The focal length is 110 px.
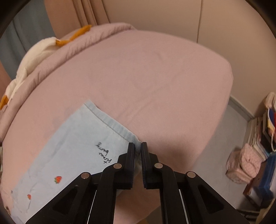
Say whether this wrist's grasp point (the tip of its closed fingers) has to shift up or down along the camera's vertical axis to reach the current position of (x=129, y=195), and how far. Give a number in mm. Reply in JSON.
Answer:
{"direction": "down", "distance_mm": 68}

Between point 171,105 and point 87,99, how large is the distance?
172 mm

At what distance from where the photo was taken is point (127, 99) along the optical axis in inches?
7.64

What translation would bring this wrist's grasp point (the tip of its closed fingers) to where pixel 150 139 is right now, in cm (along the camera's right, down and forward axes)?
(1.7, -0.5, 2.2)

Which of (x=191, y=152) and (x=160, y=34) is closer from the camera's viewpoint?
(x=191, y=152)

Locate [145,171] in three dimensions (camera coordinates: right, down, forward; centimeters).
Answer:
(0.6, 4.3, 7.8)

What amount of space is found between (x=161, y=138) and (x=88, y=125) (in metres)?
0.127

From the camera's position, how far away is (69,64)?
0.368 metres

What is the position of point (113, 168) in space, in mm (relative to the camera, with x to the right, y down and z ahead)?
(-20, 40, 78)

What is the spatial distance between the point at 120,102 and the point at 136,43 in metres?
0.300

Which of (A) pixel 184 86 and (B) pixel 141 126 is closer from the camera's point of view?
(B) pixel 141 126

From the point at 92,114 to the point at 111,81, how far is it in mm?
91

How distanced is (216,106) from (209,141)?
0.253 ft

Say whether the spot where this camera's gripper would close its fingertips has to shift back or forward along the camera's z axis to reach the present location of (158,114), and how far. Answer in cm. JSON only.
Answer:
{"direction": "forward", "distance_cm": 4.1}

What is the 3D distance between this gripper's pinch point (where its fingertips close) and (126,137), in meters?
0.033

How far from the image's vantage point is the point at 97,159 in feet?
0.471

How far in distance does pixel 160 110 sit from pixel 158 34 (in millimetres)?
432

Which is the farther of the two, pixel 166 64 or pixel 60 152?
pixel 166 64

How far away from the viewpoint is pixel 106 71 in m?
0.258

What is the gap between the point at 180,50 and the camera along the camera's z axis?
0.276 metres

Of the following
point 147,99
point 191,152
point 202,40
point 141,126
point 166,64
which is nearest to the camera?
point 191,152

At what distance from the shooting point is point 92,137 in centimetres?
16.5

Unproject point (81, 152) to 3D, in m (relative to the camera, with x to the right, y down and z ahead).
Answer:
(-0.092, 0.055, 0.151)

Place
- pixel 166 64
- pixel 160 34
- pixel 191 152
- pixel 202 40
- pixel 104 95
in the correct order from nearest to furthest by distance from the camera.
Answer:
pixel 191 152 → pixel 104 95 → pixel 166 64 → pixel 160 34 → pixel 202 40

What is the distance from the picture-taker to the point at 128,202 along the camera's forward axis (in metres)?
0.111

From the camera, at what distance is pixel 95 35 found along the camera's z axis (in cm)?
44.9

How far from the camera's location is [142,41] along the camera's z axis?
0.339m
